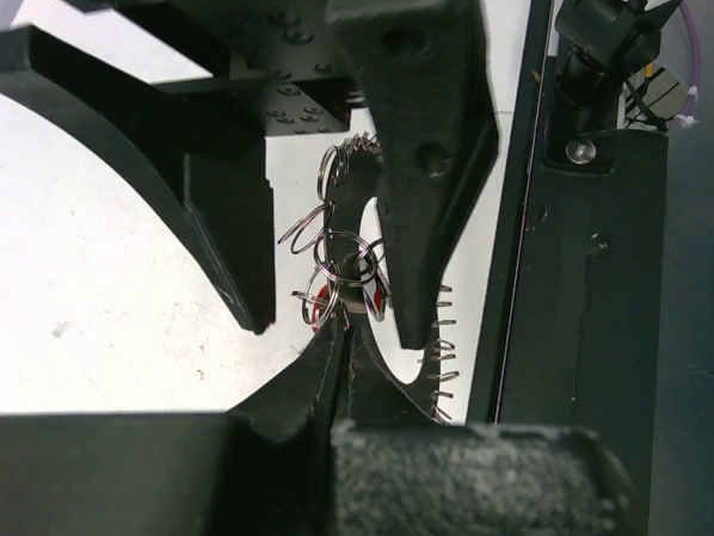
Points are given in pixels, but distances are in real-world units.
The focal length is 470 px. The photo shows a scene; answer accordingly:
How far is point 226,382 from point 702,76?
604 millimetres

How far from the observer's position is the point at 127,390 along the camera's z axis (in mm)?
478

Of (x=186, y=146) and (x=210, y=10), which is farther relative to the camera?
(x=186, y=146)

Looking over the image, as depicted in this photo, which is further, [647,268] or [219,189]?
[647,268]

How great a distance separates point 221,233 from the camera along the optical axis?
15.6 centimetres

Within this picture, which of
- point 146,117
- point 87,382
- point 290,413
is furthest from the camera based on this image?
point 87,382

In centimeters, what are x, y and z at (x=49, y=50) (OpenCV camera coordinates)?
(-6.5, -4.6, 10.0)

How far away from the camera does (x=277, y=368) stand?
0.466m

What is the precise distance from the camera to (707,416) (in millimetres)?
407

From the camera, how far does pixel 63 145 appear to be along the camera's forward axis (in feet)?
1.923

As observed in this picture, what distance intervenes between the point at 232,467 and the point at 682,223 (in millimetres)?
544

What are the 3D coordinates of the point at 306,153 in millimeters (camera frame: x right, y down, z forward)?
(-58, -130, 539)

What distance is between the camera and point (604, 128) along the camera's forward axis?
19.47 inches

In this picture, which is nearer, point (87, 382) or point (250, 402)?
point (250, 402)

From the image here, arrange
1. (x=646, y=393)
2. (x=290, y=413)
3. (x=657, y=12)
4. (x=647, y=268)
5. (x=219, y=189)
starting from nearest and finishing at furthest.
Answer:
(x=290, y=413)
(x=219, y=189)
(x=657, y=12)
(x=646, y=393)
(x=647, y=268)

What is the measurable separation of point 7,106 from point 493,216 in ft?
2.079

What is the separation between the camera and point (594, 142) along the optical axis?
0.492 meters

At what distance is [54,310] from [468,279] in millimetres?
451

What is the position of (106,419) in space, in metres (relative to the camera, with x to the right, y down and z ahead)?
(-0.018, 0.011, 0.034)

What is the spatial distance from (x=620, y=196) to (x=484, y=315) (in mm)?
190

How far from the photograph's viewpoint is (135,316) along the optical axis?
0.502 m

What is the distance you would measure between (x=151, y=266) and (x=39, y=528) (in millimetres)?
532

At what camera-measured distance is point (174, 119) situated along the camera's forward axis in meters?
0.123
